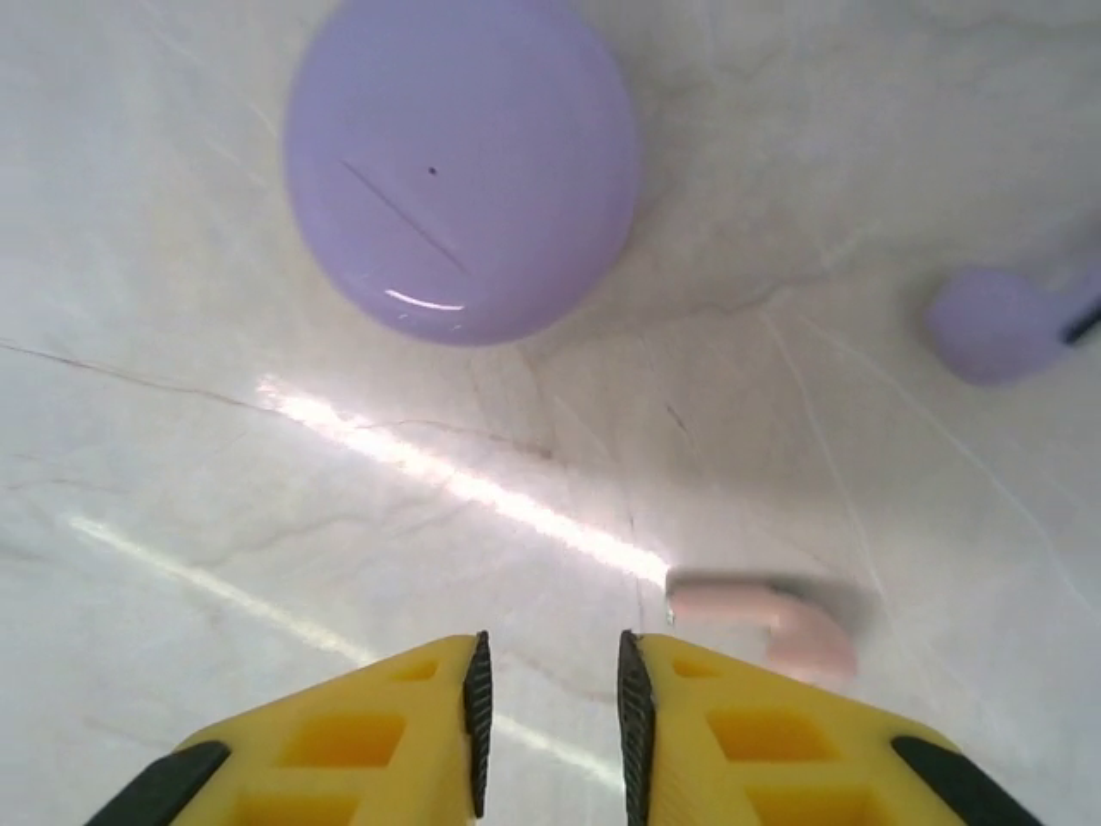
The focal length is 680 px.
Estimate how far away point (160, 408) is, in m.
0.132
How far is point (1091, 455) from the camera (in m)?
0.101
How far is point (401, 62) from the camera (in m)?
0.083
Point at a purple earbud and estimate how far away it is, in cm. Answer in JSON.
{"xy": [1000, 327], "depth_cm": 8.7}
